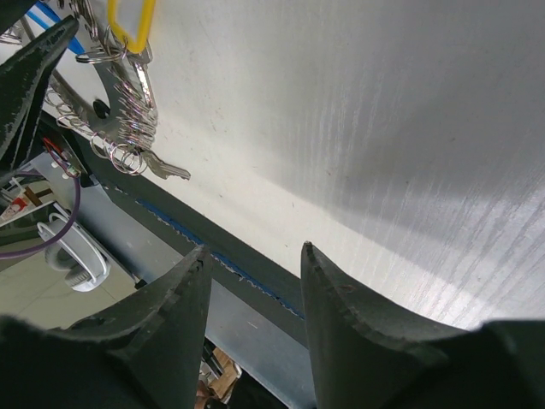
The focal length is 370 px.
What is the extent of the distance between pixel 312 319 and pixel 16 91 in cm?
13.7

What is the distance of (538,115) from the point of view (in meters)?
0.086

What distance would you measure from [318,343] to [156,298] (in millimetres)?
46

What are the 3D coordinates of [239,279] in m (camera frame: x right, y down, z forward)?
(-0.028, 0.064, 0.316)

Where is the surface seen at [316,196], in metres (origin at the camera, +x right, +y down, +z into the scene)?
(0.019, -0.004, 0.163)

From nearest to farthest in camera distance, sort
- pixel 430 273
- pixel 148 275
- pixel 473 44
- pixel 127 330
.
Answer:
pixel 127 330 → pixel 473 44 → pixel 430 273 → pixel 148 275

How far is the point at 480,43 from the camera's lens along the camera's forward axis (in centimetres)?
8.3

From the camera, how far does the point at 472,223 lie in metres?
0.118

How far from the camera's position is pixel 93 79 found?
0.235 meters

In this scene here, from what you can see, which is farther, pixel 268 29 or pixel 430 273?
pixel 430 273

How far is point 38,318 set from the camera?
268.2cm

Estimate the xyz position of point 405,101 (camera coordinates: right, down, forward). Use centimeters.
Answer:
(3.7, -2.9, 10.5)

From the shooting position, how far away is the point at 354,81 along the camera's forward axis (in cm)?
11.1

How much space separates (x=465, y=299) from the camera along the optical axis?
14.4 centimetres

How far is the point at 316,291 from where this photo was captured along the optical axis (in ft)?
0.347

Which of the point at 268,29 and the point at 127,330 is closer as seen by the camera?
the point at 127,330

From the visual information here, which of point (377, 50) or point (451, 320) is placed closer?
point (377, 50)

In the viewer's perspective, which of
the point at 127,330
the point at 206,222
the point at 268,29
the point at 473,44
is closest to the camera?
the point at 127,330

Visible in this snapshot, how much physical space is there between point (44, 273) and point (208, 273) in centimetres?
326.1

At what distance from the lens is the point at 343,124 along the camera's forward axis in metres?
0.126

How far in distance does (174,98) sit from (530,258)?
164 mm

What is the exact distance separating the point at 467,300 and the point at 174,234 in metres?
0.279

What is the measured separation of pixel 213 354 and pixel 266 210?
0.894 m
